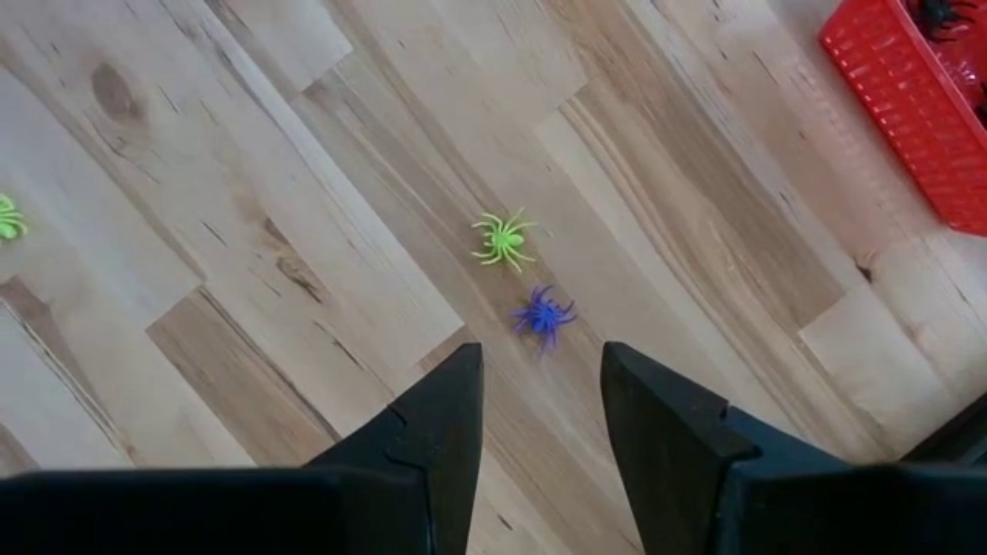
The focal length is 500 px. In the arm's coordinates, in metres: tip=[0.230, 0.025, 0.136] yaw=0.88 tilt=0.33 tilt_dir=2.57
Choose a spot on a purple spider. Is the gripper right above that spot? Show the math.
Purple spider: pixel (543, 315)
Spot straight below the gripper: (533, 304)
Offset right in the image ~ 0.004 m
Offset up in the image ~ -0.005 m
Image right, in the arm's axes = (cos(yaw), sin(yaw)) = (cos(0.88), sin(0.88)) = (0.637, 0.771)
Image up, in the arm's axes = (-sin(yaw), cos(yaw)) = (-0.771, 0.637)
Move = offset right * image right + offset up * image up = 0.004 * (0.637, 0.771) + (-0.005) * (-0.771, 0.637) = (0.006, 0.000) m
Goal = tip + move = (0.230, 0.025) + (0.006, 0.000) = (0.236, 0.025) m
Length of the move = sqrt(0.006**2 + 0.000**2) = 0.006 m
Lined up (within 0.02 m)? 0.006 < 0.02, so yes
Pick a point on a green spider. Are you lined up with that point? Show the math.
Green spider: pixel (505, 238)
Spot straight below the gripper: (533, 304)
Offset right in the image ~ -0.015 m
Offset up in the image ~ 0.034 m
Image right, in the arm's axes = (cos(yaw), sin(yaw)) = (cos(0.88), sin(0.88)) = (0.637, 0.771)
Image up, in the arm's axes = (-sin(yaw), cos(yaw)) = (-0.771, 0.637)
Move = offset right * image right + offset up * image up = -0.015 * (0.637, 0.771) + 0.034 * (-0.771, 0.637) = (-0.036, 0.010) m
Goal = tip + move = (0.230, 0.025) + (-0.036, 0.010) = (0.194, 0.035) m
Length of the move = sqrt((-0.036)**2 + 0.010**2) = 0.037 m
Lined up (within 0.02 m)? 0.037 >= 0.02, so no
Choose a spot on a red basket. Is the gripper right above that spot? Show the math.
Red basket: pixel (913, 76)
Spot straight below the gripper: (533, 304)
Offset right in the image ~ 0.161 m
Offset up in the image ~ 0.103 m
Image right, in the arm's axes = (cos(yaw), sin(yaw)) = (cos(0.88), sin(0.88)) = (0.637, 0.771)
Image up, in the arm's axes = (-sin(yaw), cos(yaw)) = (-0.771, 0.637)
Move = offset right * image right + offset up * image up = 0.161 * (0.637, 0.771) + 0.103 * (-0.771, 0.637) = (0.023, 0.190) m
Goal = tip + move = (0.230, 0.025) + (0.023, 0.190) = (0.253, 0.215) m
Length of the move = sqrt(0.023**2 + 0.190**2) = 0.191 m
Lined up (within 0.02 m)? 0.191 >= 0.02, so no
